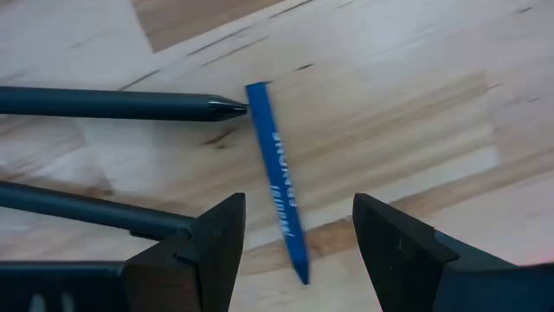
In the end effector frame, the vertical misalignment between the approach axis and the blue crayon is 0.3 inches up.
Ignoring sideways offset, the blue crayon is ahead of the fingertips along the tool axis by 0.2 inches.
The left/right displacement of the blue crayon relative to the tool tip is 0.4 inches to the left.
